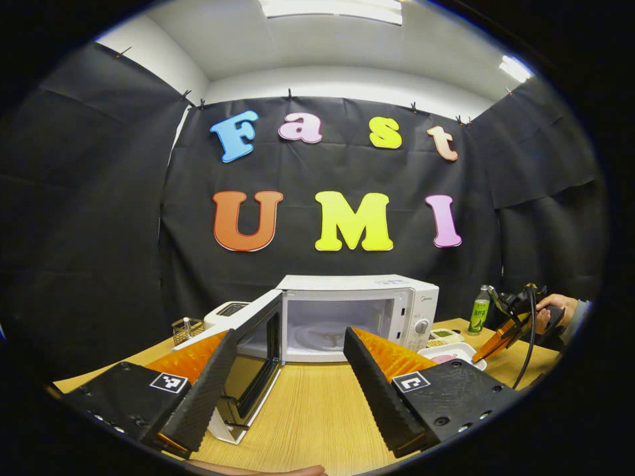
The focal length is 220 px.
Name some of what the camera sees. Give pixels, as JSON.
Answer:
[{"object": "microwave door", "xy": [252, 357]}]

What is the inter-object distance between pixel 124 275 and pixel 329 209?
929mm

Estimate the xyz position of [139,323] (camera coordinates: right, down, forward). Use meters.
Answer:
(-0.736, 0.414, 0.579)

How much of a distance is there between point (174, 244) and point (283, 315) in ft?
2.22

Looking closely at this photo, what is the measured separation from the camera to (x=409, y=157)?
0.95 meters

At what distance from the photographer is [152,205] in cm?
71.8

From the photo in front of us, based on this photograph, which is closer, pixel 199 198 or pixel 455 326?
pixel 455 326

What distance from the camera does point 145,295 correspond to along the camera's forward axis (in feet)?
2.12

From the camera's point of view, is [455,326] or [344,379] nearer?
[344,379]

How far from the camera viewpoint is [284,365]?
1.389ft

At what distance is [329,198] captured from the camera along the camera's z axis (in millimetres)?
915

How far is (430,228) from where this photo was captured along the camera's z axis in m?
0.87

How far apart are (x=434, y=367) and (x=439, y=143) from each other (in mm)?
1275

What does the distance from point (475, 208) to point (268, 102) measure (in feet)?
4.20

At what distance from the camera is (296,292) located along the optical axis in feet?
1.43

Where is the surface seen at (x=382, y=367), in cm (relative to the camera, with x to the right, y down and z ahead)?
(3.6, 7.6, 8.7)

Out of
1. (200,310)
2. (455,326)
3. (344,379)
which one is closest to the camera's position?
(344,379)

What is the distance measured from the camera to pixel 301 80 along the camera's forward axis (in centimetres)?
102.0
